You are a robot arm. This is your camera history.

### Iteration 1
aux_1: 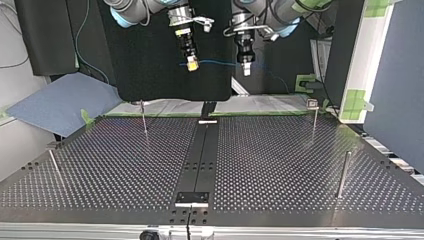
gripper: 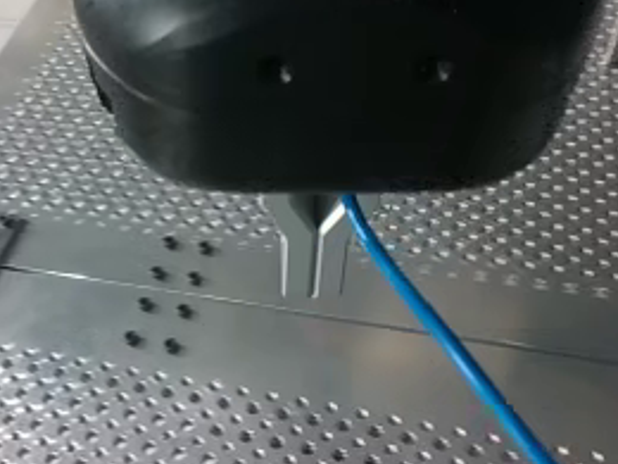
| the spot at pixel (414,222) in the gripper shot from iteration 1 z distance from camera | 57.0 cm |

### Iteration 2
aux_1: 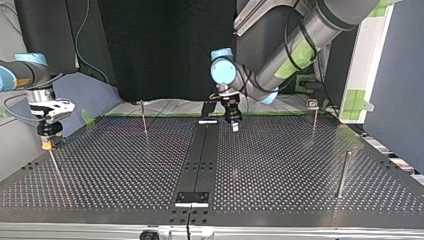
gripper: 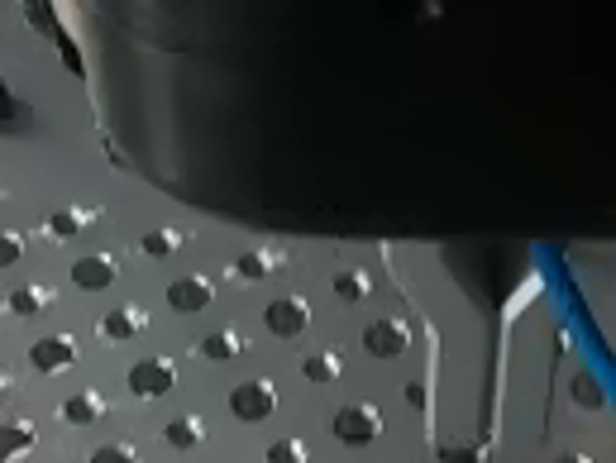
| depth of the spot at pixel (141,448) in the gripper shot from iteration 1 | 45.5 cm |
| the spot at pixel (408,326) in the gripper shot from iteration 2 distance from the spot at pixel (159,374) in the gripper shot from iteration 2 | 4.8 cm |
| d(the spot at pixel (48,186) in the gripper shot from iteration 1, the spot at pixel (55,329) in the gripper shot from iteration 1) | 15.0 cm |
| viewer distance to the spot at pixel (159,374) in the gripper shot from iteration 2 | 27.2 cm |
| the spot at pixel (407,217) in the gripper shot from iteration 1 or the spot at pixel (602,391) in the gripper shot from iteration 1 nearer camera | the spot at pixel (602,391) in the gripper shot from iteration 1 |
